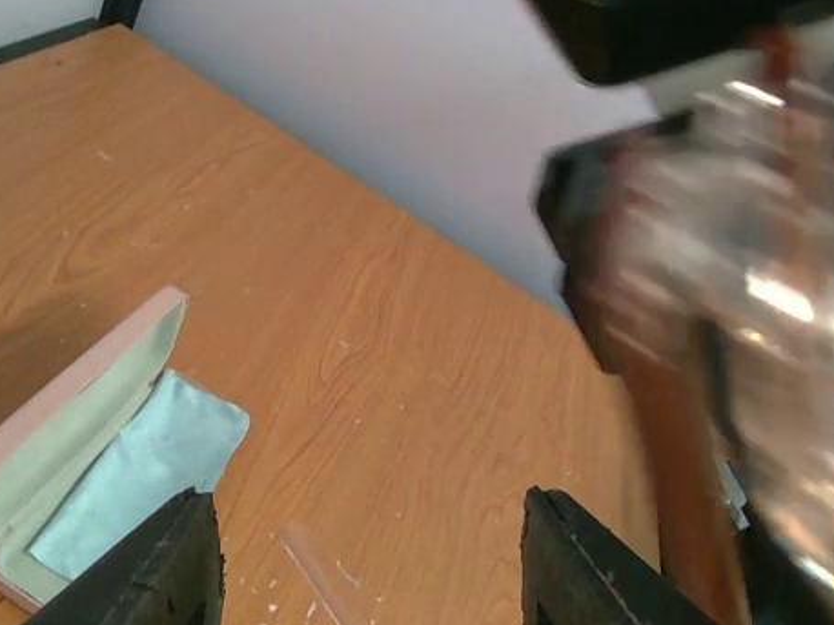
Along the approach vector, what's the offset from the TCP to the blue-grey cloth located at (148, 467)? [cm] 25.9 cm
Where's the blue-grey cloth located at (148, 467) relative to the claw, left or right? left
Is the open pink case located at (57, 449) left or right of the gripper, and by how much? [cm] left 15.8 cm
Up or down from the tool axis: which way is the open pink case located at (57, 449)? down
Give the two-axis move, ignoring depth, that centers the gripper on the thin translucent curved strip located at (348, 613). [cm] left 1.1 cm, down 28.3 cm
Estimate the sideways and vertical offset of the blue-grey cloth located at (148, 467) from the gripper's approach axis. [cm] left 12.9 cm, down 20.5 cm
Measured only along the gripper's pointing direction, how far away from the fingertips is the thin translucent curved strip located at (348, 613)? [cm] 22.5 cm
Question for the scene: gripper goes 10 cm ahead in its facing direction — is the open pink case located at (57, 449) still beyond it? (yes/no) yes
